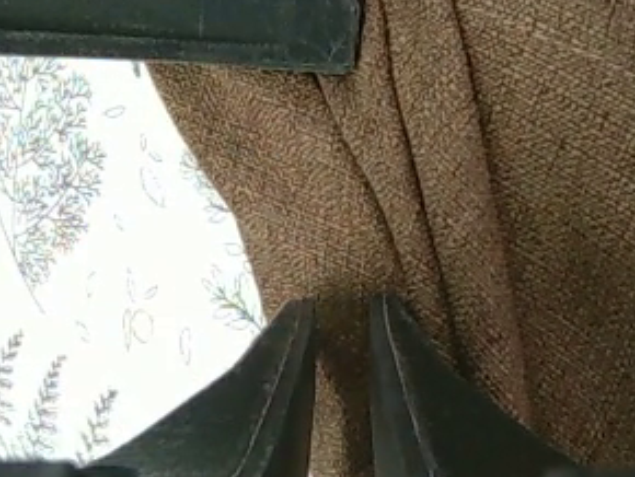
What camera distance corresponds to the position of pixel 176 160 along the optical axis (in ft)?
0.621

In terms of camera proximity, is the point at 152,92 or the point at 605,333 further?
the point at 152,92

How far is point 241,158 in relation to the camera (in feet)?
0.549

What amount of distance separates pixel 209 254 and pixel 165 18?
65 mm

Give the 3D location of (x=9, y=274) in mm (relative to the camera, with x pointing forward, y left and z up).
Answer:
(229, 81, -9)

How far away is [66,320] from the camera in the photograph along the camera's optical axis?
0.708 ft

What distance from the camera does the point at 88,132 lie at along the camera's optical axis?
20.6 centimetres

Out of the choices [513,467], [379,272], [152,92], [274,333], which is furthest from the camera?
[152,92]

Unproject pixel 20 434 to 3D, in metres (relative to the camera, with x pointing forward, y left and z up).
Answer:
(0.231, 0.078, -0.051)

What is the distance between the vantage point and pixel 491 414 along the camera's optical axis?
93 millimetres

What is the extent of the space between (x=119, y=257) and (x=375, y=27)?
3.60 inches

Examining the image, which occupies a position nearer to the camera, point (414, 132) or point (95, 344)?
point (414, 132)

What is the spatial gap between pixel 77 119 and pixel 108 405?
0.069m

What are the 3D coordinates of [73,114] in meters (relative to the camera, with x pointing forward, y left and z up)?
(0.209, 0.059, 0.030)

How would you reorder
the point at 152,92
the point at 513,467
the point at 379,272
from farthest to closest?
the point at 152,92 > the point at 379,272 > the point at 513,467

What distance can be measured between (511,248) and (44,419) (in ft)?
0.460

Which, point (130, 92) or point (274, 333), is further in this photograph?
point (130, 92)

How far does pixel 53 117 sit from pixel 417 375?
0.141 meters

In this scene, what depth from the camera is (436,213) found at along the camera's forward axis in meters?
0.136

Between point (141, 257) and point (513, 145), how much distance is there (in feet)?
0.318

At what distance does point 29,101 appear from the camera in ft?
0.718

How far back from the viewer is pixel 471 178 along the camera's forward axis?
134mm

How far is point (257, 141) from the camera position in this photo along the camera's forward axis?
164mm
